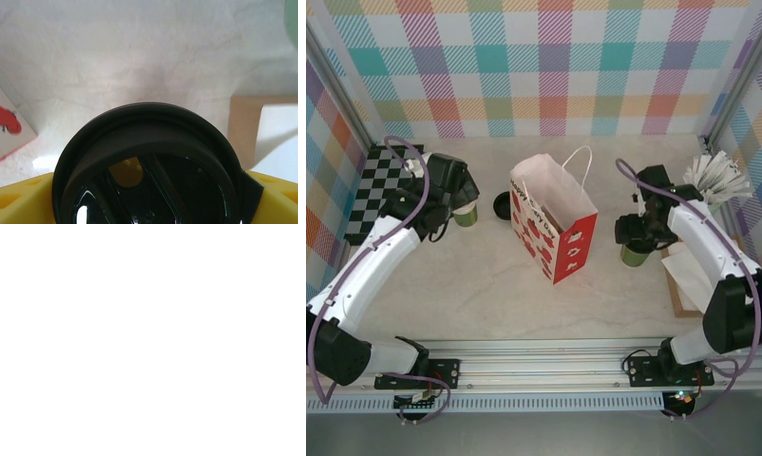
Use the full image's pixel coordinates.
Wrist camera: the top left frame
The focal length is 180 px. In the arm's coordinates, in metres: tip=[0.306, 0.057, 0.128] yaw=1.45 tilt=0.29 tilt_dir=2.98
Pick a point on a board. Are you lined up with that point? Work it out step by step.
Board: at (242, 126)
Going straight down, the gripper lands at: (149, 181)
Offset right in the picture: about 0.091 m
Offset up in the picture: about 0.006 m
Picture right, in the arm's axes = (cos(yaw), sin(yaw)) = (cos(1.45), sin(1.45)) = (0.121, 0.993)
Picture up, in the arm's axes = (-sin(yaw), cos(yaw)) = (-0.993, 0.121)
Move = offset right * picture right + offset up * picture up = 0.091 * (0.121, 0.993) + 0.006 * (-0.993, 0.121) = (0.005, 0.091) m
Target = tip + move = (0.306, 0.057) + (0.005, 0.091) = (0.311, 0.148) m
Distance to move = sqrt(0.005^2 + 0.091^2) = 0.091 m
Lined up (within 0.02 m)? 0.091 >= 0.02, so no
